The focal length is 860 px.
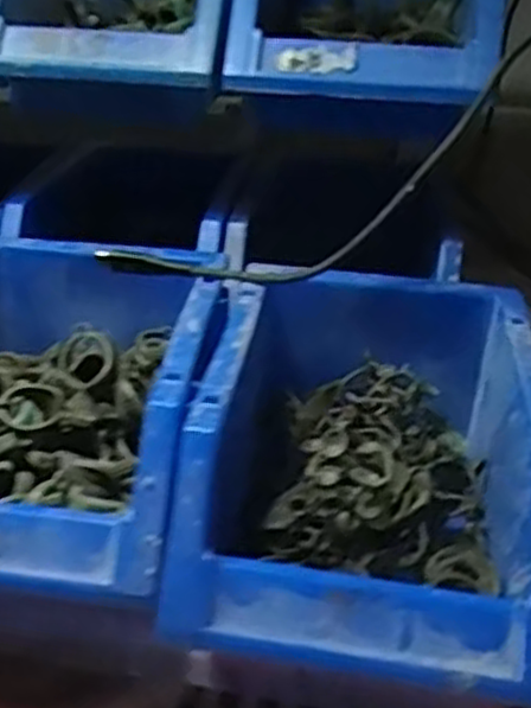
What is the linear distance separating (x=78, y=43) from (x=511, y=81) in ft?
1.442

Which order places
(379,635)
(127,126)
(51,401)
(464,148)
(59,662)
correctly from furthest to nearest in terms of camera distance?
(464,148) → (127,126) → (51,401) → (59,662) → (379,635)

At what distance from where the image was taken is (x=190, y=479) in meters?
0.270

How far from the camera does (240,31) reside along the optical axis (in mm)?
386

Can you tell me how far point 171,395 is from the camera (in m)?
0.289

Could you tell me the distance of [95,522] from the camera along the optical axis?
0.281 m

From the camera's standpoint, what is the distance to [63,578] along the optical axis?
0.276 m

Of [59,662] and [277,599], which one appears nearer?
[277,599]

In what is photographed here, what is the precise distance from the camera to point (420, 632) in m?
0.263

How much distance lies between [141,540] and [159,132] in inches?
13.75

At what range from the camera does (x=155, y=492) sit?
27.9cm

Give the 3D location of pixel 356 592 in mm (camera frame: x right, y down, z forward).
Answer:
(27, 72, 268)

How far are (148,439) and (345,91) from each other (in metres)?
0.196

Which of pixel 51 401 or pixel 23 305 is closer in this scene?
pixel 51 401

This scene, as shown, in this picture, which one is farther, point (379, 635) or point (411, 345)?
point (411, 345)

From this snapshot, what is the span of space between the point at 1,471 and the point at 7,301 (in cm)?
11.7

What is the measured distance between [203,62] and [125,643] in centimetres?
25.6

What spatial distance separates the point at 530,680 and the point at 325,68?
0.263 metres

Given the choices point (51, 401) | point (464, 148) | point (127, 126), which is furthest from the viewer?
point (464, 148)

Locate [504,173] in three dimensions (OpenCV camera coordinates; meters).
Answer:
(0.190, -0.144, 0.694)

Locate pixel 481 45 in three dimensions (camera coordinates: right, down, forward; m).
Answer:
(0.095, -0.135, 0.378)

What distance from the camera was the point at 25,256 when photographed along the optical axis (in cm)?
39.7

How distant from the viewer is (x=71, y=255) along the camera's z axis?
40.3 centimetres
